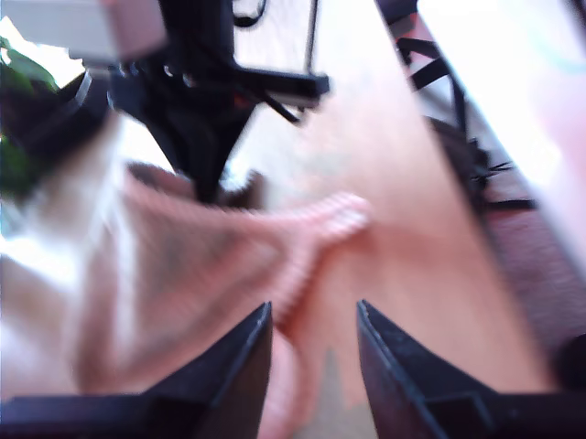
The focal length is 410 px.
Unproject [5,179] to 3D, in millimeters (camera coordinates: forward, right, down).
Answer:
(518, -366, -56)

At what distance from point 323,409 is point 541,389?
9.0cm

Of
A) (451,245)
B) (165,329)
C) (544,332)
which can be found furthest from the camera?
(544,332)

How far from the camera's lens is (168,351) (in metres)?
0.241

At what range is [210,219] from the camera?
0.772ft

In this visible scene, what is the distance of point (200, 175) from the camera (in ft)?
0.840

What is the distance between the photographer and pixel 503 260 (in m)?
0.935

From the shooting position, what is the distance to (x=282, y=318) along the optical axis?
0.231 m

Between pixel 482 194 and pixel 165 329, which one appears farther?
pixel 482 194

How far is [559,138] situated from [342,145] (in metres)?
0.129

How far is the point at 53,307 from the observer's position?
1.196 ft

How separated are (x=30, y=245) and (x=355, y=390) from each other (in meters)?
0.432

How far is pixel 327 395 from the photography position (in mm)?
193

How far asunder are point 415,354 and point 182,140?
7.73 inches

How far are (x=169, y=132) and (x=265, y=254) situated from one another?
0.300 feet

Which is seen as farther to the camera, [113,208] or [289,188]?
[289,188]

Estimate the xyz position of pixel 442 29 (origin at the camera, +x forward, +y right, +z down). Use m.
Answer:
(0.312, 0.107, -0.146)

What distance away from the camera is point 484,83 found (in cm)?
25.8

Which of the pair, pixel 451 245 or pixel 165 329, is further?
pixel 165 329

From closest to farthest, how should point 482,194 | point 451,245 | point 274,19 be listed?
point 451,245
point 274,19
point 482,194

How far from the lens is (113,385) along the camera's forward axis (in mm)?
254

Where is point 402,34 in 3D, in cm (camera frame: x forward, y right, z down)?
(147.4, 36.4, -67.4)

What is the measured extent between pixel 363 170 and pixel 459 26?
136 millimetres
